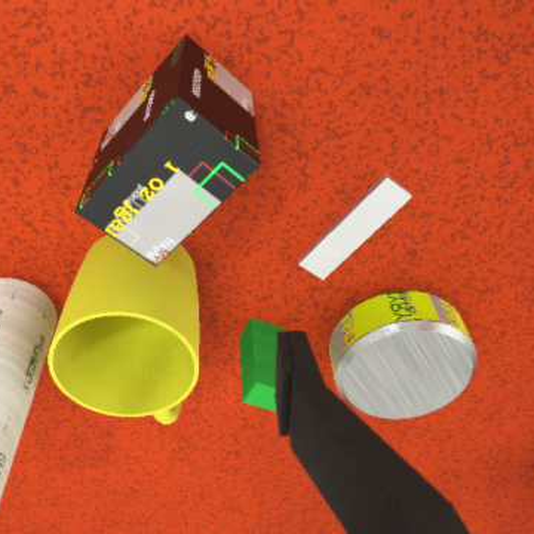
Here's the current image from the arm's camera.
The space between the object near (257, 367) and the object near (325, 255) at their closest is 4.6 centimeters.
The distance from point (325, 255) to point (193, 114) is 15.3 centimeters.
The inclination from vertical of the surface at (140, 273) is 2°.
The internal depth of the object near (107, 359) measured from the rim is 7.3 centimeters.
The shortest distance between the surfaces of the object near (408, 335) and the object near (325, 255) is 3.0 centimeters.
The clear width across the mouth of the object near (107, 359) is 7.0 centimeters.
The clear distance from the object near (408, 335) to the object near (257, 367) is 3.0 centimeters.
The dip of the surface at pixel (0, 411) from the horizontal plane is 90°.
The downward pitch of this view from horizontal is 53°.
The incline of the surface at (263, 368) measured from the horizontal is 90°.
